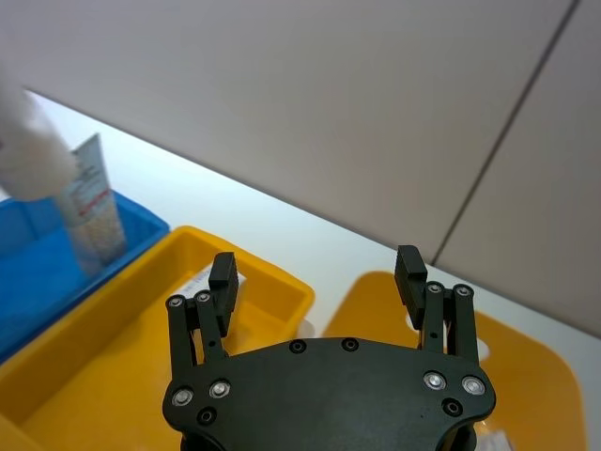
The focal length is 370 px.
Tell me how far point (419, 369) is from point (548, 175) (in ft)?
1.242

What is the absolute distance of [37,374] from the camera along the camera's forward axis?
0.309 metres

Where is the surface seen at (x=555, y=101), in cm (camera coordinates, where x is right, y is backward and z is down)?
(24.6, -35.5, -11.9)

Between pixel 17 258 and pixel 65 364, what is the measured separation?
192 millimetres

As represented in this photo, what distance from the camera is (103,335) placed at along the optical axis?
1.209 feet

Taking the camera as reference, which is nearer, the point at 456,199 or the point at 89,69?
the point at 456,199

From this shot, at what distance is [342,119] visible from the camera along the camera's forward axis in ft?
1.596

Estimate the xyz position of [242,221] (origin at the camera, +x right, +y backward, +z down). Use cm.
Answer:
(-9.0, -56.0, -0.5)

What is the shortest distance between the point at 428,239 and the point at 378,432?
45.6 centimetres

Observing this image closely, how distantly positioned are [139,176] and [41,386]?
1.254ft

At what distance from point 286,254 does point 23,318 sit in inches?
12.22

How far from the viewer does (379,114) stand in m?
0.455

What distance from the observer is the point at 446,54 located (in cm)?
38.3

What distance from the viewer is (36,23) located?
619 mm

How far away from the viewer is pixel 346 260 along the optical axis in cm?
52.4

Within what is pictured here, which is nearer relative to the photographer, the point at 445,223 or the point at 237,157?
the point at 445,223

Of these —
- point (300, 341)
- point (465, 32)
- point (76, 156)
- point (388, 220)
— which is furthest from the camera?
point (388, 220)

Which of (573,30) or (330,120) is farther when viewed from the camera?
(330,120)

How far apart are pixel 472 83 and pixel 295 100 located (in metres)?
0.226

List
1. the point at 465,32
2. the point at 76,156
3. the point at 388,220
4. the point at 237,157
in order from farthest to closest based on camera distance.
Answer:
the point at 237,157, the point at 388,220, the point at 465,32, the point at 76,156

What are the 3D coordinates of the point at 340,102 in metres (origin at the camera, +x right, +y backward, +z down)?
(0.049, -0.476, -0.157)

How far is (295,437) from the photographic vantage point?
92 millimetres

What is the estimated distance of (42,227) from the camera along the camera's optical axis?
0.469 metres
